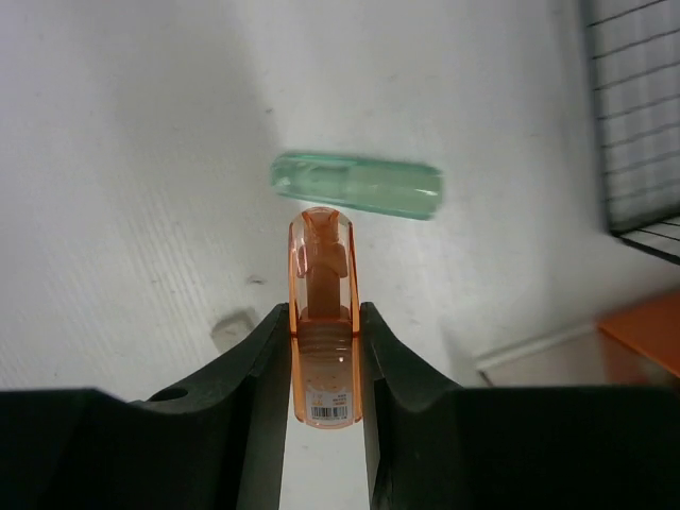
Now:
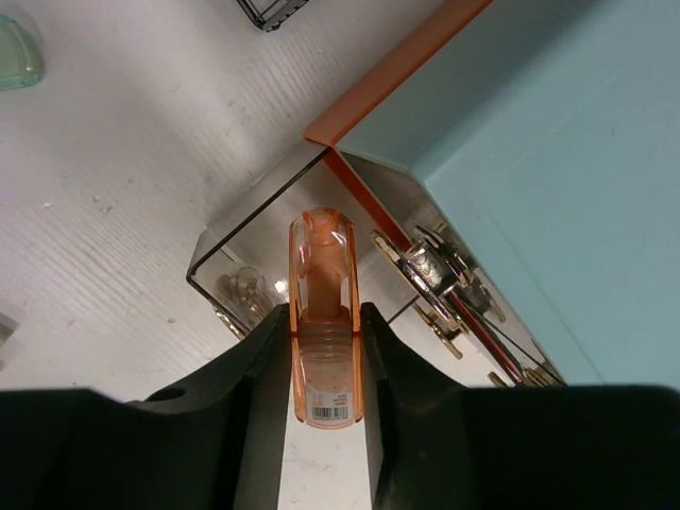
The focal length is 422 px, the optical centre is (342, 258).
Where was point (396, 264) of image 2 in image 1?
moved
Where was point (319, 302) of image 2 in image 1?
moved
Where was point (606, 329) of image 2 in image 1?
out of view
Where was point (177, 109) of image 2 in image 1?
[510, 267]
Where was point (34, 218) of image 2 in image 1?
hidden
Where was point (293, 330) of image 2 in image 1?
on the gripper
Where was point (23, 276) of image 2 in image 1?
hidden
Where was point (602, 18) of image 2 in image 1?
out of view
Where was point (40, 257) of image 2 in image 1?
hidden
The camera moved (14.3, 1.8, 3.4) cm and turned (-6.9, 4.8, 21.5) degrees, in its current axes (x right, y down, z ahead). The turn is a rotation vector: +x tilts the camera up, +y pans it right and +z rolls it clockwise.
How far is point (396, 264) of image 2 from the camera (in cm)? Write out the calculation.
In image 1: it moved, so can't triangulate
Depth by eye ≈ 13.0 cm
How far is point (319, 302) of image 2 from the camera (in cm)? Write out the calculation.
In image 1: it moved, so can't triangulate
Depth by eye ≈ 13.5 cm
